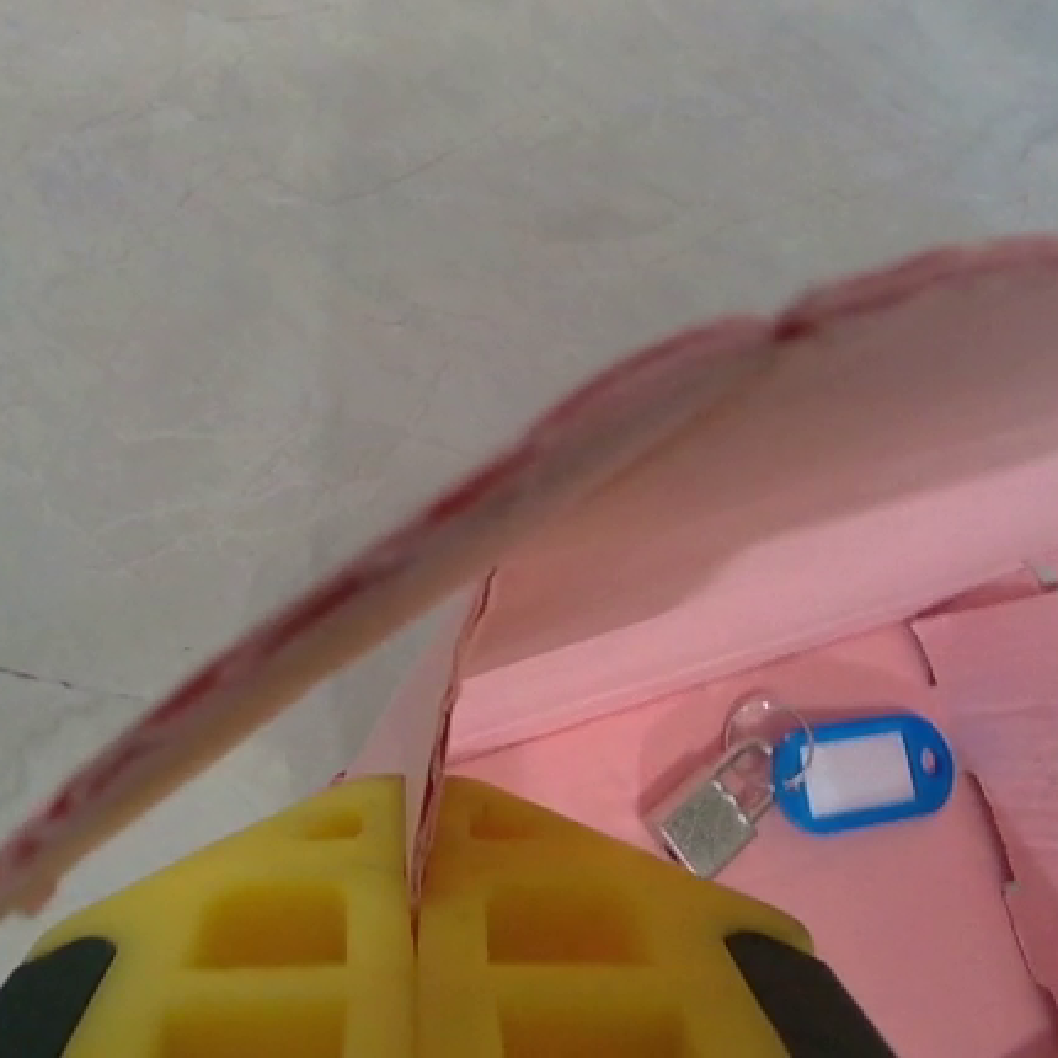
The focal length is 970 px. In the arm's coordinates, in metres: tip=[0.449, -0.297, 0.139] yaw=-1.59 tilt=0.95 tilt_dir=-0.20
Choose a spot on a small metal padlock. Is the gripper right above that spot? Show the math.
Small metal padlock: pixel (707, 818)
Where the gripper would land: (276, 901)
Gap right in the image ~ 0.089 m
Gap up in the image ~ 0.017 m
Image right, in the arm's axes = (cos(yaw), sin(yaw)) = (cos(-1.59), sin(-1.59)) = (-0.019, -1.000)
Image up, in the arm's axes = (-sin(yaw), cos(yaw)) = (1.000, -0.019)
Move = gap right * image right + gap up * image up = 0.089 * (-0.019, -1.000) + 0.017 * (1.000, -0.019) = (0.015, -0.089) m
Goal = tip + move = (0.449, -0.297) + (0.015, -0.089) = (0.464, -0.386) m
Length of the move = sqrt(0.015**2 + (-0.089)**2) = 0.090 m
Lined up (within 0.02 m)? 0.090 >= 0.02, so no
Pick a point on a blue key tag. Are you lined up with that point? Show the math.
Blue key tag: pixel (867, 773)
Where the gripper would land: (276, 901)
Gap right in the image ~ 0.128 m
Gap up in the image ~ 0.026 m
Image right, in the arm's axes = (cos(yaw), sin(yaw)) = (cos(-1.59), sin(-1.59)) = (-0.019, -1.000)
Image up, in the arm's axes = (-sin(yaw), cos(yaw)) = (1.000, -0.019)
Move = gap right * image right + gap up * image up = 0.128 * (-0.019, -1.000) + 0.026 * (1.000, -0.019) = (0.024, -0.128) m
Goal = tip + move = (0.449, -0.297) + (0.024, -0.128) = (0.473, -0.425) m
Length of the move = sqrt(0.024**2 + (-0.128)**2) = 0.130 m
Lined up (within 0.02 m)? 0.130 >= 0.02, so no
